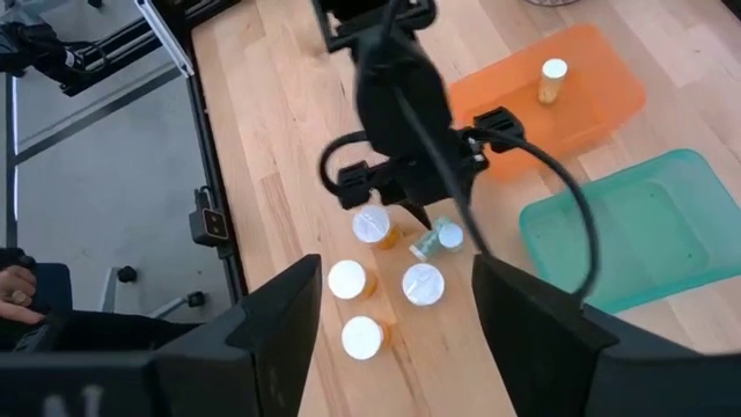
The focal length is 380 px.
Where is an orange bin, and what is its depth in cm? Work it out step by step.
Pixel: (567, 125)
Endpoints: (522, 49), (572, 154)
Apparent size = √((572 - 522)² + (154 - 49)²) = 116 px
Physical size ≈ 14.3 cm
Depth = focal length × physical size / apparent size = 380 × 14.3 / 116 = 46.8 cm
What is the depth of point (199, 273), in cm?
151.8
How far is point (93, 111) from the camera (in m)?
1.980
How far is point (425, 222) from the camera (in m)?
0.411
